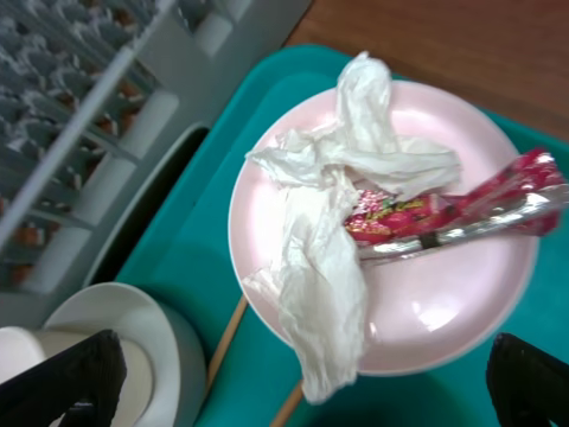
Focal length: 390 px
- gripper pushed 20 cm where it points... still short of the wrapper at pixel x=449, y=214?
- Nope
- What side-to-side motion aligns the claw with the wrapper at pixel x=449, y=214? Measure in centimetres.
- Right 7.8 cm
